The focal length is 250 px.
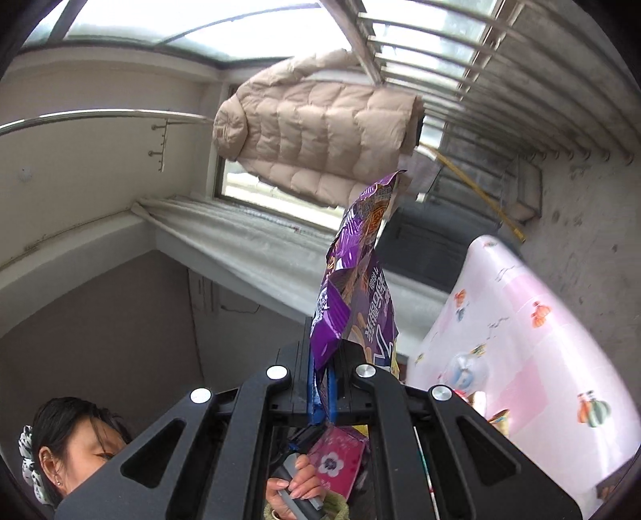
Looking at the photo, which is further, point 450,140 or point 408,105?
point 450,140

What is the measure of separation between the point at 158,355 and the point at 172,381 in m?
0.64

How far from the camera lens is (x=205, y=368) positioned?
3.14 meters

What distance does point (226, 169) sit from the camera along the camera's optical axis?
6.918ft

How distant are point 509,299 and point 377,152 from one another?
0.64m

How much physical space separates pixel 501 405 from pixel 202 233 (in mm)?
1571

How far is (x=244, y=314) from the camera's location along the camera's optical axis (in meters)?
2.39

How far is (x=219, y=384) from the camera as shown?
10.365ft

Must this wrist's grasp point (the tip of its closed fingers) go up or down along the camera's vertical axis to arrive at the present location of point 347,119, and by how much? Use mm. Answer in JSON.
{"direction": "up", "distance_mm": 548}

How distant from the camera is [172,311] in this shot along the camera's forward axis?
92.23 inches

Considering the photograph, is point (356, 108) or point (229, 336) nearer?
point (356, 108)

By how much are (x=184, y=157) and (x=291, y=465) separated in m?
2.29

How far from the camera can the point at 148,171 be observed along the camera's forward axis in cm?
153.0

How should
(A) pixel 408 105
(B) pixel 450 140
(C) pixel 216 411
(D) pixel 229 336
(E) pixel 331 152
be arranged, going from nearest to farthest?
1. (C) pixel 216 411
2. (A) pixel 408 105
3. (E) pixel 331 152
4. (B) pixel 450 140
5. (D) pixel 229 336

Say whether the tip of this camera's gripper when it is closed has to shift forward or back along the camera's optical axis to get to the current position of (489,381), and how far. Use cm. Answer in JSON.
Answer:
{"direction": "forward", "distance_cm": 19.2}

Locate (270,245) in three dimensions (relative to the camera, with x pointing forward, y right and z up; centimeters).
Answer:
(131.5, -26.0, 10.1)

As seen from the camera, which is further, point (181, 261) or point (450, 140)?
point (181, 261)

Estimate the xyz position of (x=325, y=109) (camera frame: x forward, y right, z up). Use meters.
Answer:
(0.797, 0.026, 0.576)

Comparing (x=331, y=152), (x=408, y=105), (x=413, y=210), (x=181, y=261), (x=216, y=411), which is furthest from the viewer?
(x=181, y=261)

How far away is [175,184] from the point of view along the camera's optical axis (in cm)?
186.0

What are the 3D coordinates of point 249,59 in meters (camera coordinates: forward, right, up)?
(1.318, -0.518, 1.521)

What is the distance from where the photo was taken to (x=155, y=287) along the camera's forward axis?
2.01 metres

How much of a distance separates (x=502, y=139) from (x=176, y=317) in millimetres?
3347

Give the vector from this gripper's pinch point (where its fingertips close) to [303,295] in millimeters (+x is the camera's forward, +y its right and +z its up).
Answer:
(1071, -79, -120)

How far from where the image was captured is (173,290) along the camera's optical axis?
226.7cm

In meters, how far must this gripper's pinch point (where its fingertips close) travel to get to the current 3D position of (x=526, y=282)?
0.42

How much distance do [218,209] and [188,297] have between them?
1371mm
